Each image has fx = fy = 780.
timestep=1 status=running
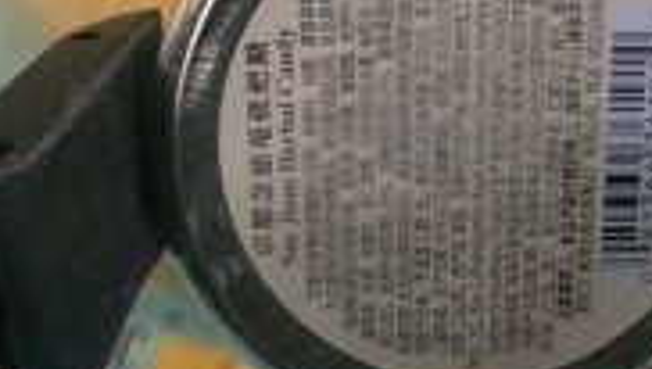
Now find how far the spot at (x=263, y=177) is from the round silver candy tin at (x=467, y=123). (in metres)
0.020
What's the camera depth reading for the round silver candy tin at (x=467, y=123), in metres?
0.074
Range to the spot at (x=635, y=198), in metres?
0.073
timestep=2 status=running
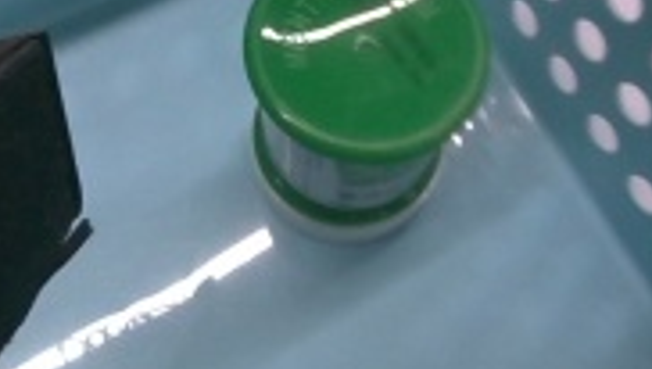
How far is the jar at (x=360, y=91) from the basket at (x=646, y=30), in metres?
0.052
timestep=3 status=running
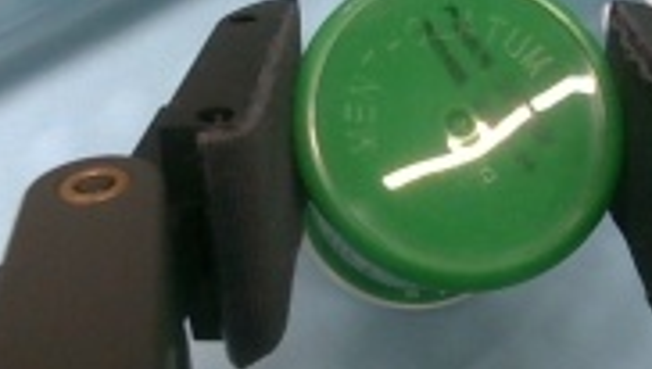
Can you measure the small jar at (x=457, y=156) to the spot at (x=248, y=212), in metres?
0.026
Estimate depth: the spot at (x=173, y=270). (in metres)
0.070
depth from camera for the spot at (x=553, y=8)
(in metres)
0.095
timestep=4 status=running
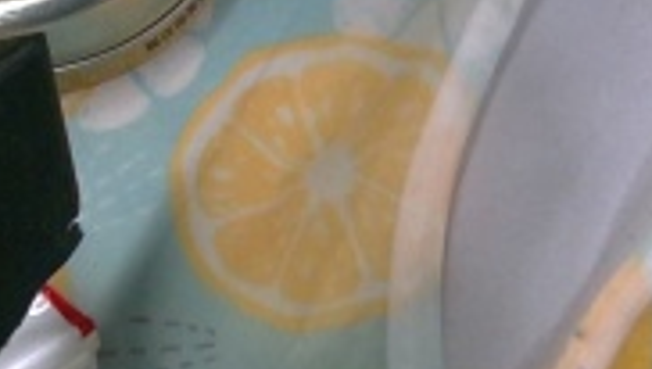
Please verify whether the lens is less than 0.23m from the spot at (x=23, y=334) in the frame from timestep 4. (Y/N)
Y
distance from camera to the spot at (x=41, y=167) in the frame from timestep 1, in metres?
0.065
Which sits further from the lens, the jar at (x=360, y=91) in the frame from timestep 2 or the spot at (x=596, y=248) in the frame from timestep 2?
spot at (x=596, y=248) in the frame from timestep 2
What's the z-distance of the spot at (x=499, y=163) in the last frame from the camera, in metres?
0.136
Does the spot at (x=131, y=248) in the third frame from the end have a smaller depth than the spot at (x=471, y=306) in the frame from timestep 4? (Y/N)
N
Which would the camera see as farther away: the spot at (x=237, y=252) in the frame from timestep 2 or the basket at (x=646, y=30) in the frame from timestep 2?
spot at (x=237, y=252) in the frame from timestep 2
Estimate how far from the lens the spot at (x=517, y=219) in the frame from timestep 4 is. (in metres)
0.133
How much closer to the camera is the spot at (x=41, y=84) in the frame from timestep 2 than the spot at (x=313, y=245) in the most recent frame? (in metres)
0.046
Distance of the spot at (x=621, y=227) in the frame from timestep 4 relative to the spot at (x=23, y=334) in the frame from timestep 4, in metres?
0.097
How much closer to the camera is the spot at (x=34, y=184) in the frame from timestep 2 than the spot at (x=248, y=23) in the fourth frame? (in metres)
0.059
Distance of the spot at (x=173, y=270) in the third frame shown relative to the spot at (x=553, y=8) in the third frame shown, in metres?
0.057
